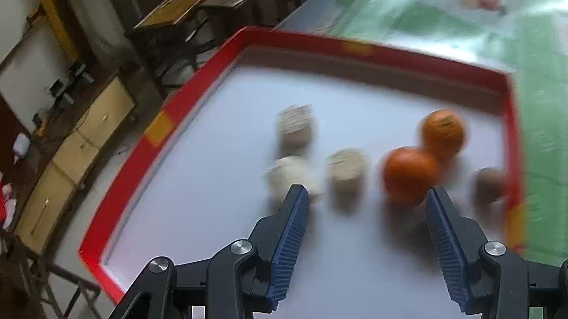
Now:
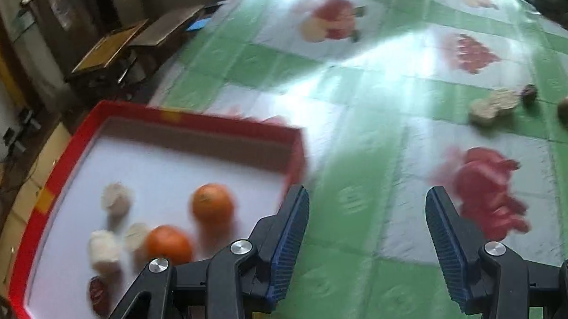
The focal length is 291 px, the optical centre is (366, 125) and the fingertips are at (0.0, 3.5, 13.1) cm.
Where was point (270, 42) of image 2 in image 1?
[430, 1]
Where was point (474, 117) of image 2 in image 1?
out of view
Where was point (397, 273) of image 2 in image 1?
out of view
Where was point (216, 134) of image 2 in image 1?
[412, 71]
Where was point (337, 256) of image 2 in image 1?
[545, 185]
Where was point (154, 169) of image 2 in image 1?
[333, 99]
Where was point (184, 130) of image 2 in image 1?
[369, 64]
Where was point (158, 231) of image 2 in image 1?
[398, 153]
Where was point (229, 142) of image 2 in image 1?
[426, 81]
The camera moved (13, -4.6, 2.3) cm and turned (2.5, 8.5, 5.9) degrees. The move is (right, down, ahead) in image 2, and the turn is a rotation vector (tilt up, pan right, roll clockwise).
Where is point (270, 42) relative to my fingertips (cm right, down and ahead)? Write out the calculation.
Same point in image 1: (430, 1)
Lens distortion: too large to triangulate
Estimated depth: about 32.8 cm
Right of the camera: about -11.6 cm
Down from the camera: about -10.0 cm
From the fingertips = (right, down, depth) - fingertips = (-11.6, -10.0, 32.8) - (0.0, 3.5, 13.1) = (-11.6, -13.5, 19.7) cm
Between the fingers? no
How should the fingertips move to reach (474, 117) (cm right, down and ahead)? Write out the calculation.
Same point in image 1: out of view, so can't triangulate
Estimated depth: about 25.8 cm
Right of the camera: about 10.1 cm
Down from the camera: about -0.8 cm
From the fingertips = (right, down, depth) - fingertips = (10.1, -0.8, 25.8) - (0.0, 3.5, 13.1) = (10.1, -4.3, 12.7) cm
Between the fingers? no
